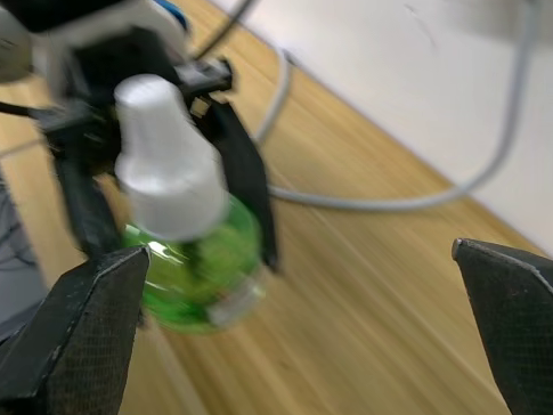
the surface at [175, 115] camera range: 0.112 m
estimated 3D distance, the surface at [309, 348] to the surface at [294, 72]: 0.288 m
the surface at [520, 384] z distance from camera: 0.079 m
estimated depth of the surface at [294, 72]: 0.460 m
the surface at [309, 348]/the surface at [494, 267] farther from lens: the surface at [309, 348]
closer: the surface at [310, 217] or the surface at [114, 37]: the surface at [114, 37]
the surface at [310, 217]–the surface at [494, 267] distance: 0.258 m
